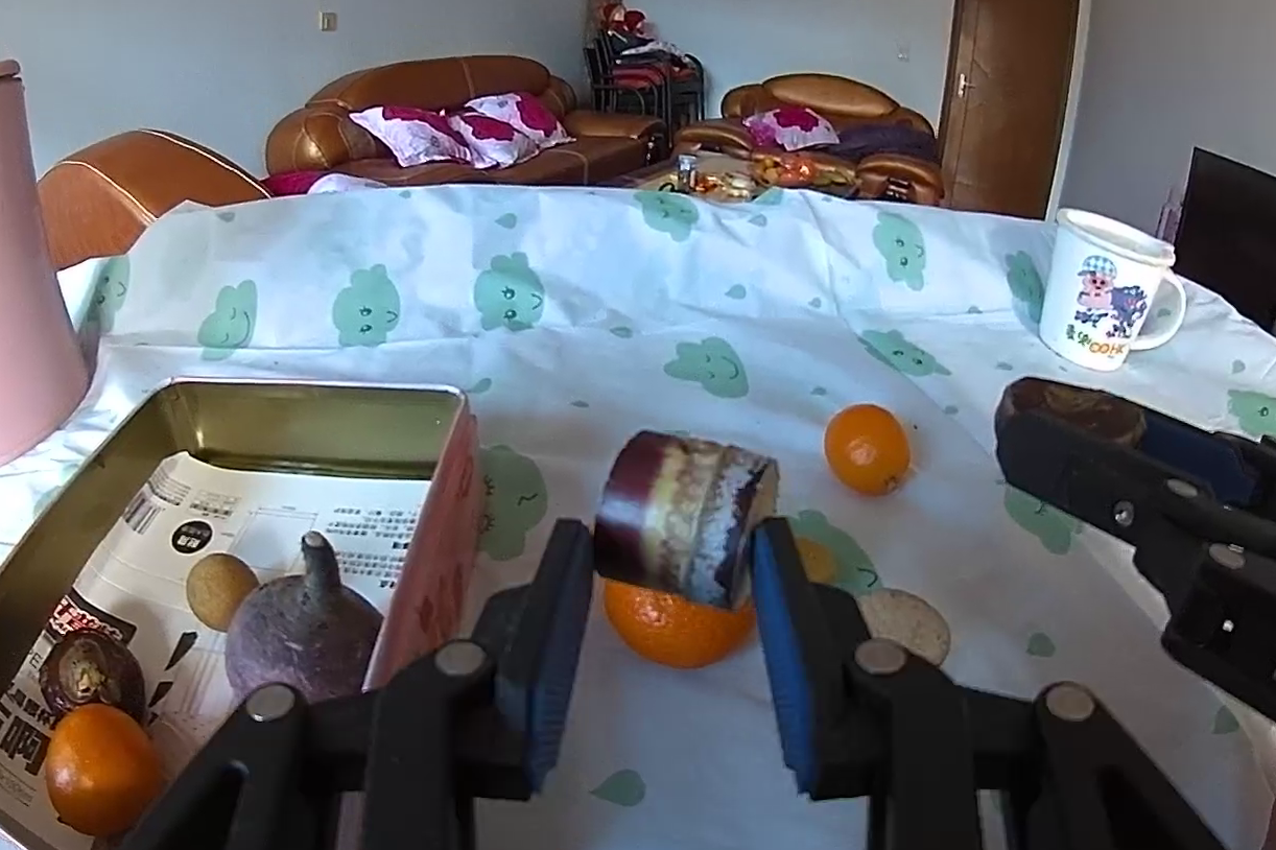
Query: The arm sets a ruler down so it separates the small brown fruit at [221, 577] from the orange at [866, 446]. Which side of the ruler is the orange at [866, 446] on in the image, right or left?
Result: right
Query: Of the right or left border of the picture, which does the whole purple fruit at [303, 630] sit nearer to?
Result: left
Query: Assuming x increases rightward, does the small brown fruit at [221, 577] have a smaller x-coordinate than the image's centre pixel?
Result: yes
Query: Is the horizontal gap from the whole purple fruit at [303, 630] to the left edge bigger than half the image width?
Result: no
